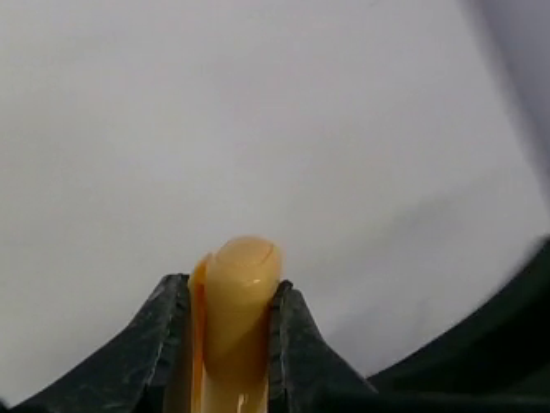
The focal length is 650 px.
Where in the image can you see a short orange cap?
(236, 338)

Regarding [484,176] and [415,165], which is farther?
[484,176]

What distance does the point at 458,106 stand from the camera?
23.49 inches

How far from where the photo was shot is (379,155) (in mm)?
525

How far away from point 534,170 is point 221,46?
345 millimetres

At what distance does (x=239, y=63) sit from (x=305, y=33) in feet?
0.240

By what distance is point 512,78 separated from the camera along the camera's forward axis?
0.680 meters

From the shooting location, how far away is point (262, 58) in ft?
1.596

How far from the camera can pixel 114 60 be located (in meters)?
0.419

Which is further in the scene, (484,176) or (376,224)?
(484,176)

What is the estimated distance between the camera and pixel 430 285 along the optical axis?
0.518 m

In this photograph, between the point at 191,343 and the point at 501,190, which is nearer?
the point at 191,343

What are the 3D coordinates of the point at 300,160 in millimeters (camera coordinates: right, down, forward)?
(19, -34, 480)

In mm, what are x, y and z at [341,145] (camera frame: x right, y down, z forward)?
(51, -47, 506)

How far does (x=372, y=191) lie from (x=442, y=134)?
10.7 centimetres

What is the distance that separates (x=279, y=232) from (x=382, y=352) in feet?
0.393

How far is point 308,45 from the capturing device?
1.690 feet

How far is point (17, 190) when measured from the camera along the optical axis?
36.3 centimetres
